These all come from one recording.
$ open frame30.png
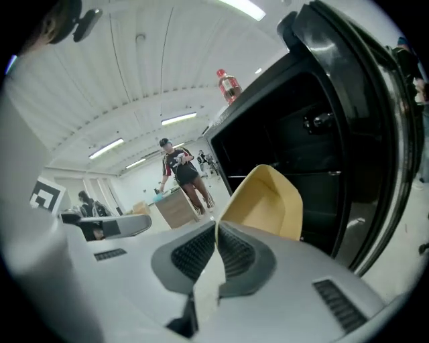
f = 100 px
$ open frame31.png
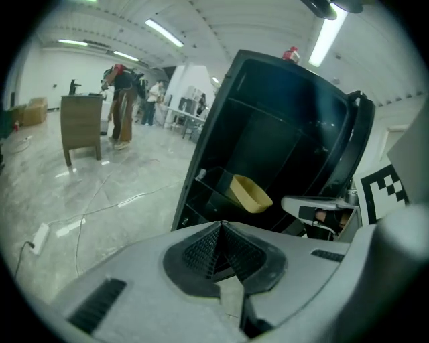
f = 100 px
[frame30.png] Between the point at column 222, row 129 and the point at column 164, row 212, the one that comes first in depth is the point at column 222, row 129.
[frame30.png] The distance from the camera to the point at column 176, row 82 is 6 ft.
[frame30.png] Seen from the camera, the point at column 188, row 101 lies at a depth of 8 ft.
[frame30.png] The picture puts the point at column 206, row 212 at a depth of 6 ft.
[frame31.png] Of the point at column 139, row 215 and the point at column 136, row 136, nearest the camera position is the point at column 139, row 215.
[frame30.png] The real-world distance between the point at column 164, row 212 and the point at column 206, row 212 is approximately 3 ft.
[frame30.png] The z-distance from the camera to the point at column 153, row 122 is 9 ft.
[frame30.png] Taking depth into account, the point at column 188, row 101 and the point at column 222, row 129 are 10 ft apart.
